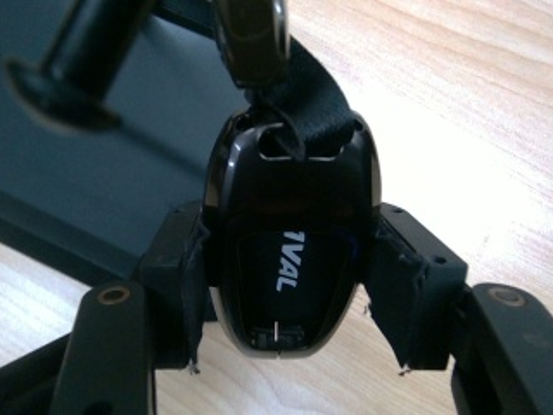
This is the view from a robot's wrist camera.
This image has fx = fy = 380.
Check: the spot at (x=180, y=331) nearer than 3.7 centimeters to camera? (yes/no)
no
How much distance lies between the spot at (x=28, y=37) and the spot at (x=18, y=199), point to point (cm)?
9.5
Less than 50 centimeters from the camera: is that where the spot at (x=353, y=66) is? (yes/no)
yes
